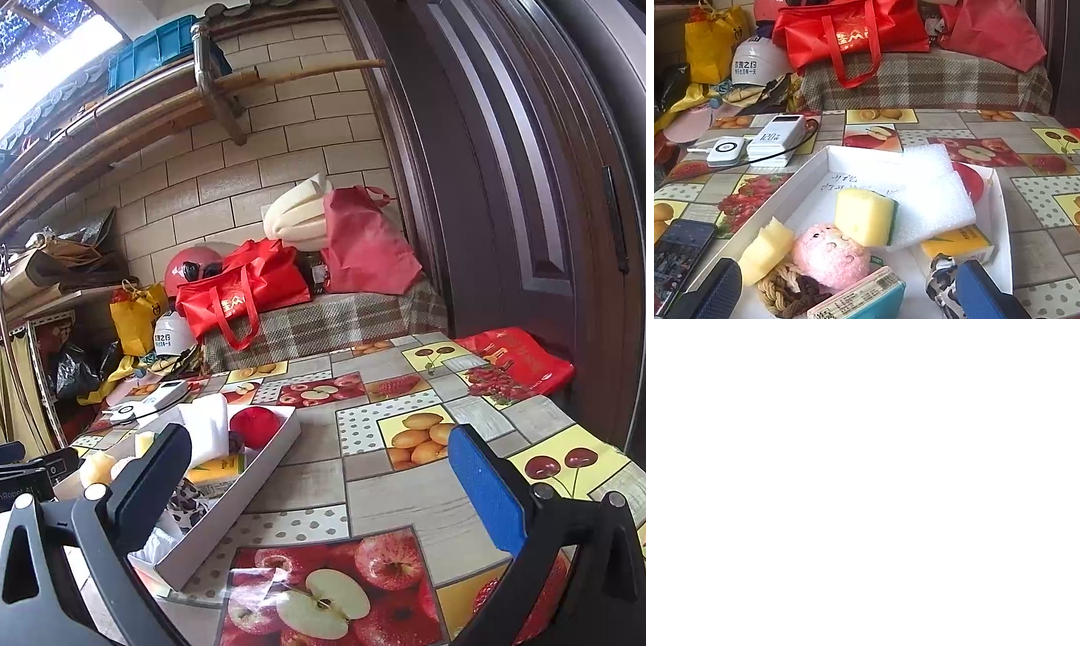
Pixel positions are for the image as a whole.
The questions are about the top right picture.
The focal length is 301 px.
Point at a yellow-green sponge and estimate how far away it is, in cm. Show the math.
Location: (864, 217)
Opposite edges: (859, 244), (868, 190)
Apparent size = √((868 − 859)² + (244 − 190)²) = 55 px
Physical size ≈ 4.7 cm
Depth = focal length × physical size ÷ apparent size = 301 × 4.7 ÷ 55 = 25.7 cm
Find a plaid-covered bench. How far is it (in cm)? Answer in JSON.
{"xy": [924, 77], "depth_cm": 75.1}
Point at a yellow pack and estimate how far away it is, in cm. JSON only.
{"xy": [957, 245], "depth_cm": 26.7}
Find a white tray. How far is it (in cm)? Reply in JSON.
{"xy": [998, 210], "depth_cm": 31.6}
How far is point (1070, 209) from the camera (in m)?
0.347
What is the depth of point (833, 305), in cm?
19.3
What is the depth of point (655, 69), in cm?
98.0
